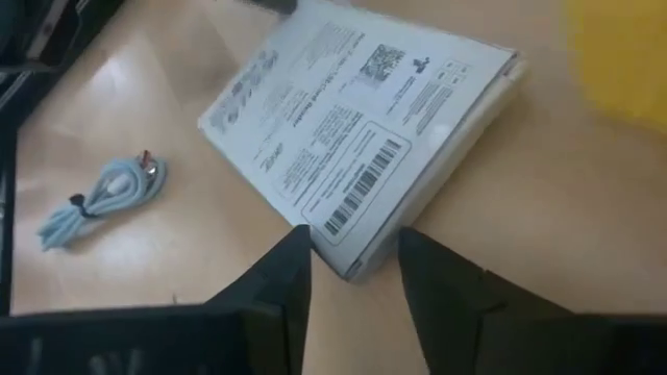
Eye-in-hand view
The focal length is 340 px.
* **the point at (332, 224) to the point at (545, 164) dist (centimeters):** 7
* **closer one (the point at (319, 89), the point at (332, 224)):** point at (332, 224)
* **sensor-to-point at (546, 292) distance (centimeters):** 9
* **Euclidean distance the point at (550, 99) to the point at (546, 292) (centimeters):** 6
